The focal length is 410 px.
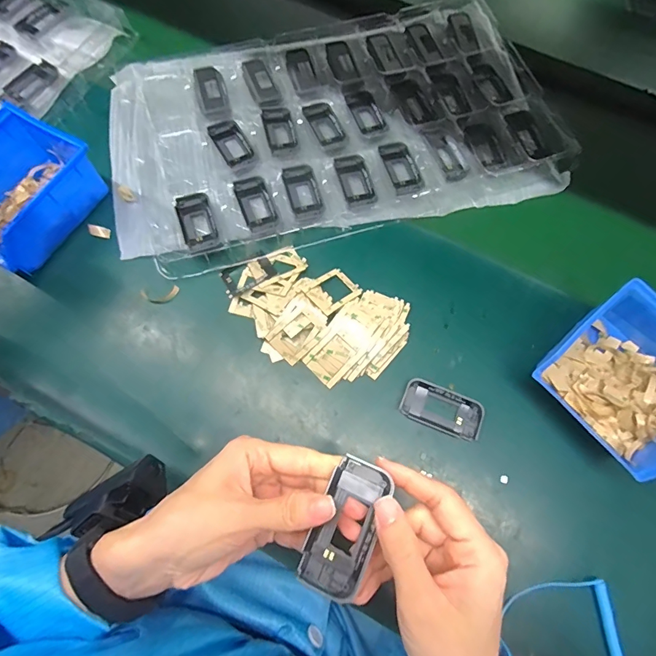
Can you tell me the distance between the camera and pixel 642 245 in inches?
19.14

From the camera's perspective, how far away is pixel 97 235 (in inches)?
17.65

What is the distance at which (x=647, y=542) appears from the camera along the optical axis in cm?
37.1

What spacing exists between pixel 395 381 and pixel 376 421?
0.043 meters

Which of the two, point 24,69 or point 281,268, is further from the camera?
point 24,69

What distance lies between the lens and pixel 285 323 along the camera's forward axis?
0.406 m

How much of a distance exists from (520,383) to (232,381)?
281 millimetres

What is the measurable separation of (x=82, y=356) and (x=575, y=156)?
0.599 meters

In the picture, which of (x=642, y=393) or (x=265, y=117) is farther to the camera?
(x=265, y=117)

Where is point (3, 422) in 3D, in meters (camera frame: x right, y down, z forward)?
(-0.521, 0.152, 0.670)

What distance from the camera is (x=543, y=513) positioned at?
14.61 inches

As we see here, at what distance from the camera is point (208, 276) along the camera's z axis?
0.434m

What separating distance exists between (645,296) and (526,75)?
13.69 inches

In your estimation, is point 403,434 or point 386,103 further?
point 386,103

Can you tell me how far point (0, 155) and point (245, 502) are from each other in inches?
17.67

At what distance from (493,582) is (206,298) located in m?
0.342

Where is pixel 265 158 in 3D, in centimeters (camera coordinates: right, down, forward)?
(-7.4, -20.0, 48.0)

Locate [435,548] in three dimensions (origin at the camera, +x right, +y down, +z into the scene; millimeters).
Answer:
(67, 137, 258)

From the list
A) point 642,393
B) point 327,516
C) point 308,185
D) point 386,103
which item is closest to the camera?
point 327,516

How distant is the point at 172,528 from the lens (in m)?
0.240

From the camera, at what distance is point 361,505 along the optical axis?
259 millimetres

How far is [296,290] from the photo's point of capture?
1.368ft

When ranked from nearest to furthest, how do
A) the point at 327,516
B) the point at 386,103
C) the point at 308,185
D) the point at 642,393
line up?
the point at 327,516 < the point at 642,393 < the point at 308,185 < the point at 386,103
